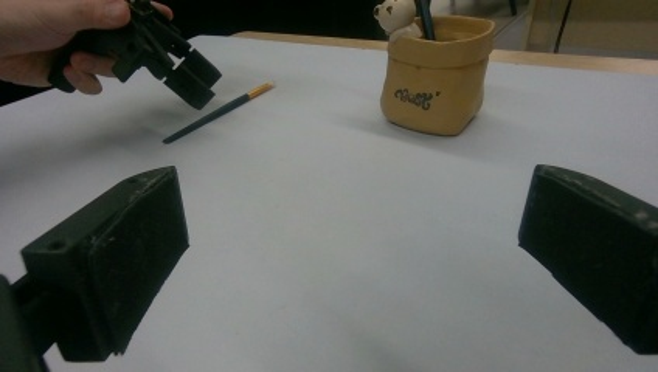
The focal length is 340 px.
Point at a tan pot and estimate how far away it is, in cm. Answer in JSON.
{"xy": [439, 76], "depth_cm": 24.8}
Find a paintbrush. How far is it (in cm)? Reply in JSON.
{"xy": [216, 115], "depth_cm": 36.9}
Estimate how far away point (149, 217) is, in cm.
7.2
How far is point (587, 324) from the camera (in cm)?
14.2
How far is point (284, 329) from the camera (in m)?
0.17
